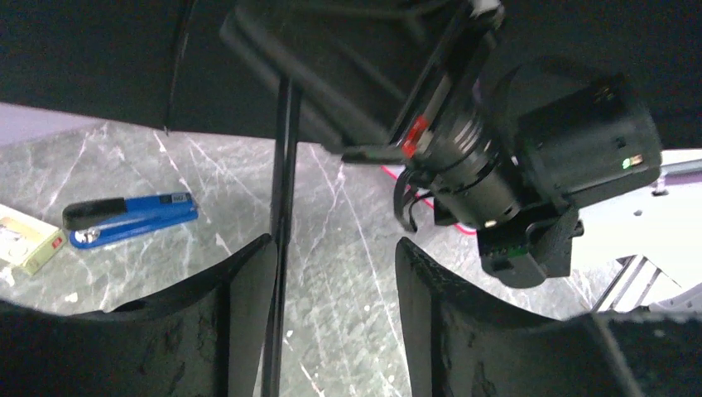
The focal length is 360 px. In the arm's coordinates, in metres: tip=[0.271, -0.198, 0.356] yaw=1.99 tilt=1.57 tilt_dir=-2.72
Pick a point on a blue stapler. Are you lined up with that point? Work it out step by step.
Blue stapler: at (106, 221)
Going straight down, the gripper lands: below the image
Error right in the image ~ -0.230 m
Error up in the image ~ 0.172 m
Image right, in the arm's axes = (cos(yaw), sin(yaw)) = (cos(1.99), sin(1.99)) = (-0.407, 0.913)
Image up, in the arm's axes = (-sin(yaw), cos(yaw)) = (-0.913, -0.407)
Move = error right * image right + error up * image up = -0.230 * (-0.407, 0.913) + 0.172 * (-0.913, -0.407) = (-0.063, -0.280) m
Target = tip + move = (0.271, -0.198) + (-0.063, -0.280) = (0.208, -0.478) m
Length of the move = sqrt((-0.063)**2 + (-0.280)**2) = 0.287 m
Lined up (within 0.02 m)? 0.287 >= 0.02, so no
